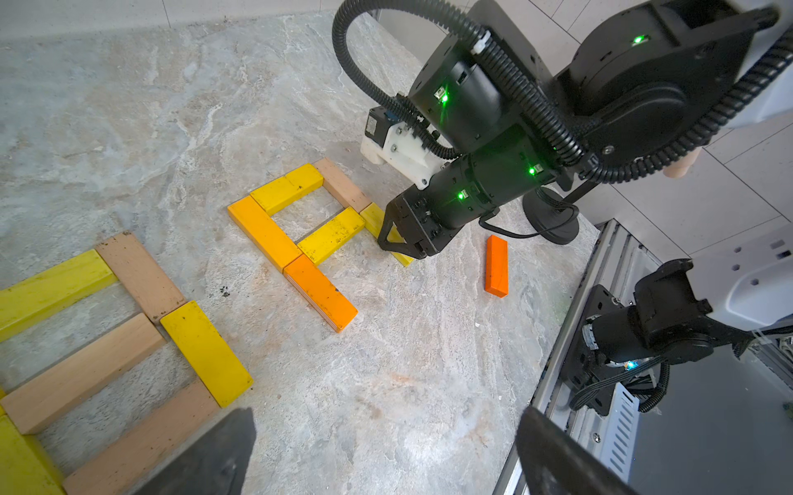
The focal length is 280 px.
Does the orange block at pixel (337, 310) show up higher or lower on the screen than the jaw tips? The orange block at pixel (337, 310) is higher in the image.
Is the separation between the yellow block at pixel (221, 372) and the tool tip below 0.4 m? Yep
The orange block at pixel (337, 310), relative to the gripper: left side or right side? The orange block at pixel (337, 310) lies to the gripper's left.
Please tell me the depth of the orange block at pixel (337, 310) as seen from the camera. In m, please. The estimated depth of the orange block at pixel (337, 310) from the camera is 0.289 m.
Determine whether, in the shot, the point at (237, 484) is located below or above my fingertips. In the shot, the point at (237, 484) is below the fingertips.
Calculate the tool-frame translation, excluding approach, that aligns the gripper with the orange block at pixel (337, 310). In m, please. Aligning the claw with the orange block at pixel (337, 310) in gripper coordinates takes 0.050 m left and 0.088 m down.
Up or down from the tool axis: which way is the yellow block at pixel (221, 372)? In the gripper frame, pointing straight at the yellow block at pixel (221, 372) requires the gripper to move down.
